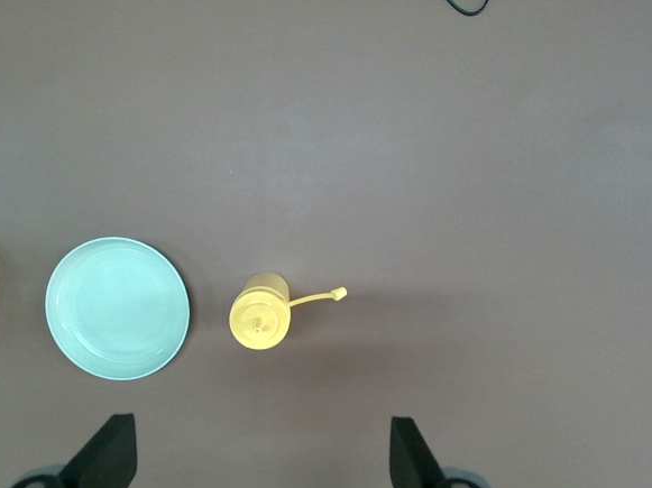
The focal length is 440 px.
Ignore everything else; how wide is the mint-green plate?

about 19.6 cm

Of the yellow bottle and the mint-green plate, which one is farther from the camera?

the mint-green plate

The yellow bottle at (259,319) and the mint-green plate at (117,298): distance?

about 27.7 cm

